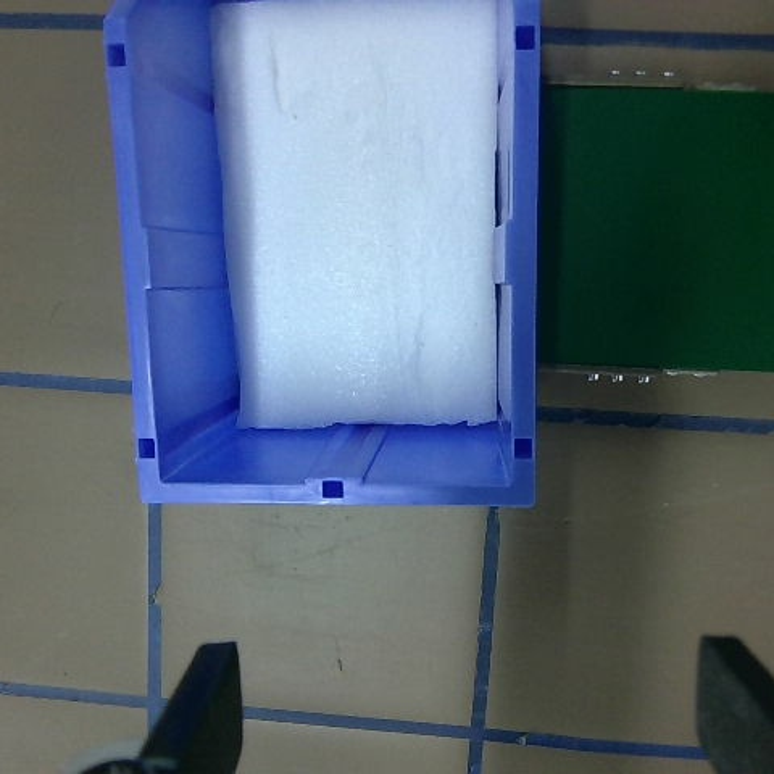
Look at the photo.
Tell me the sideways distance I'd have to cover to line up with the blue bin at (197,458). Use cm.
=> 13.1 cm to the left
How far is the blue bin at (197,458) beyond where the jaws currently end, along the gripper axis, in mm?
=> approximately 262 mm
